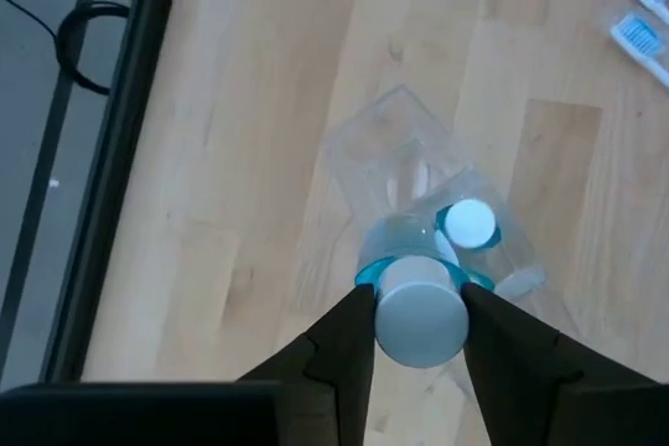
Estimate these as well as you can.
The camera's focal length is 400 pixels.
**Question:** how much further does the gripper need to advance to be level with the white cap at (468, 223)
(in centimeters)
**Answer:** 8.1

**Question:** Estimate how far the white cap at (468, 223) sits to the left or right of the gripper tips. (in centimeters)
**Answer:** 3.2 right

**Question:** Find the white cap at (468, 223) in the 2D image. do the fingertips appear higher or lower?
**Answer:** lower

